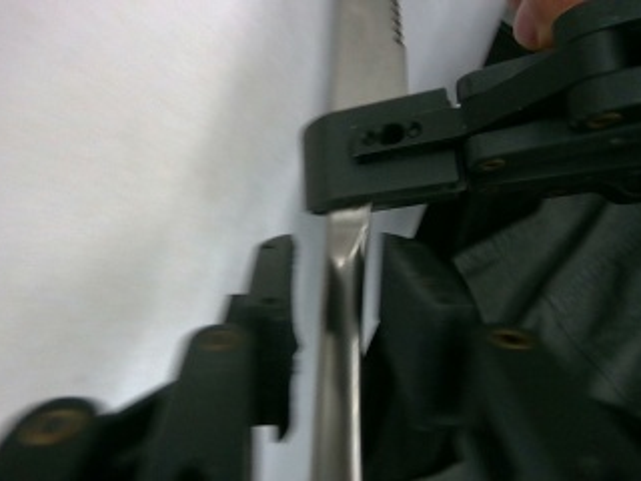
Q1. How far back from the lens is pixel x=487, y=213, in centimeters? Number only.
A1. 25.0

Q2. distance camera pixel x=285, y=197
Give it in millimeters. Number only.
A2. 154

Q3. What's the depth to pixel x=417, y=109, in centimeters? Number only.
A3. 8.8

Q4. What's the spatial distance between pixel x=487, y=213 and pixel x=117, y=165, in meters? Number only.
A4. 0.196

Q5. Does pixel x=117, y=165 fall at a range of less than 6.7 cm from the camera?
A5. no

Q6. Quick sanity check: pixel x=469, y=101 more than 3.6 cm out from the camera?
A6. yes

